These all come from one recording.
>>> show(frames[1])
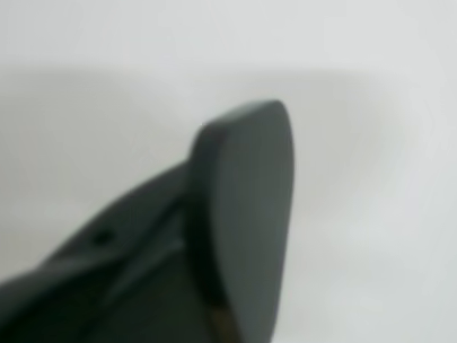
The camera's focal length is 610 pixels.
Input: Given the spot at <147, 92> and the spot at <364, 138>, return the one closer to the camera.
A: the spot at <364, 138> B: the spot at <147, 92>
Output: A
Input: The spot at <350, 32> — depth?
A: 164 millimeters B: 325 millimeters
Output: A
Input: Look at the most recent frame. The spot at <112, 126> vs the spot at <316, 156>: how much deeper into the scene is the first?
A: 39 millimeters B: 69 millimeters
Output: A
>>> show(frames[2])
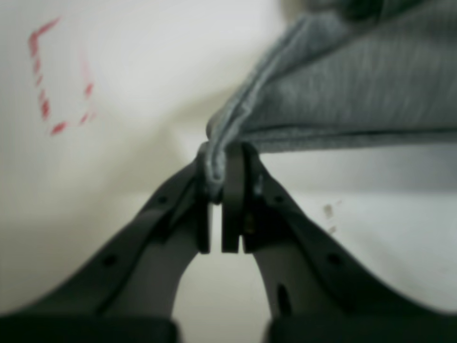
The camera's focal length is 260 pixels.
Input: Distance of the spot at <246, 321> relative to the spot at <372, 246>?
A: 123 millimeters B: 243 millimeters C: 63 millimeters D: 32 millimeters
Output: A
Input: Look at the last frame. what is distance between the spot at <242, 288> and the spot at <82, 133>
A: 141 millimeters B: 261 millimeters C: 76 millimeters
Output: B
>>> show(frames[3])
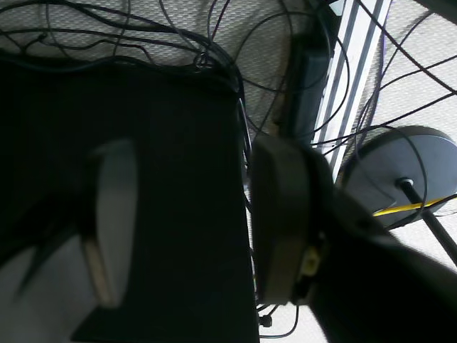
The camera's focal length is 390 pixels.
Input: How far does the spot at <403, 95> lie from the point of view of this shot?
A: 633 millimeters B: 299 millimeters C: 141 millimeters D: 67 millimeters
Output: A
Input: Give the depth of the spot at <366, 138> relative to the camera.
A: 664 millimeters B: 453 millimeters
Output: A
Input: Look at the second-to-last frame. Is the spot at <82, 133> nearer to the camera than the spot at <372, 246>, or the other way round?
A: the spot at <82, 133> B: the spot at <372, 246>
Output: B
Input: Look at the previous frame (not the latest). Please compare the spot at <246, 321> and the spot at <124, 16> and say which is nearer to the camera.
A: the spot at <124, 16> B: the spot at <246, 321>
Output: B
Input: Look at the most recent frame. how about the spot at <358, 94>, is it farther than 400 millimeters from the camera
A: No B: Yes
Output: B
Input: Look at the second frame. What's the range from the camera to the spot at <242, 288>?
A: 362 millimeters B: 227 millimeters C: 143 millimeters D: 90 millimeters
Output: B
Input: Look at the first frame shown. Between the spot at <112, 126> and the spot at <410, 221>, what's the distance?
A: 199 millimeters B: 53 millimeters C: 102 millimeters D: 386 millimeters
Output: C
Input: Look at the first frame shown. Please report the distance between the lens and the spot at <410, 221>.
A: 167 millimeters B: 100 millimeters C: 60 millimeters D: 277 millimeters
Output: A
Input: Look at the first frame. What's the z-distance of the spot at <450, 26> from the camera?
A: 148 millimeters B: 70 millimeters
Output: A
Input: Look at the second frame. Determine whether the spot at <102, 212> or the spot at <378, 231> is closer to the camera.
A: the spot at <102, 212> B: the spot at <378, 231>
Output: B
